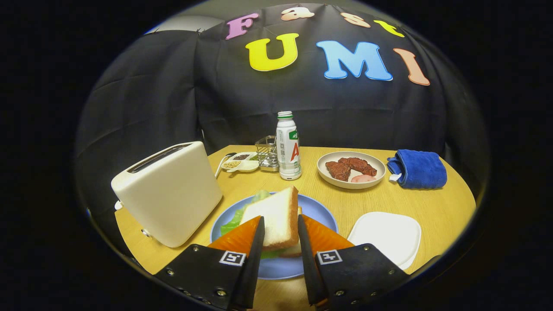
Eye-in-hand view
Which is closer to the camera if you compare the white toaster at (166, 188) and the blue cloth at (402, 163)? The white toaster.
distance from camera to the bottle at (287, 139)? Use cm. Roughly 33.7 cm.
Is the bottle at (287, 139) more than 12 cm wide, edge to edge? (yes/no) No.
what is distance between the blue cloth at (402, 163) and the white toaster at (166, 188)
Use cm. Roughly 51.5 cm.
